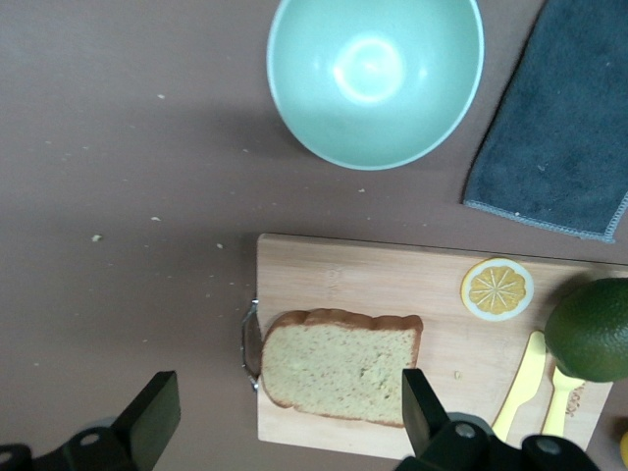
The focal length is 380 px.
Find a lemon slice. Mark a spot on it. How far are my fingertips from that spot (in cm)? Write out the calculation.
Where the fingertips would meet: pixel (291, 375), depth ≈ 16.4 cm
Lemon slice: pixel (497, 287), depth ≈ 31.9 cm
Ahead = object depth - fingertip depth = 31.9 - 16.4 = 15.5 cm
Right of the fingertips ≈ 16.4 cm
Down from the fingertips ≈ -1.8 cm
Straight-line distance = √(ahead² + right² + down²) = √(15.5² + 16.4² + (-1.8)²) = 22.6 cm
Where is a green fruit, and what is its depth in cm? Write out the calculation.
Position in the image: (587, 324)
Opposite edges: (586, 284), (586, 379)
Span in the image = 379 - 284 = 95 px
Real span ≈ 7.1 cm
Depth = focal length × real span / span in the image = 380 × 7.1 / 95 = 28.4 cm
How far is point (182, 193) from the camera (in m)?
0.340
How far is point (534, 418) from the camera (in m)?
0.364
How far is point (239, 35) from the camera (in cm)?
29.1
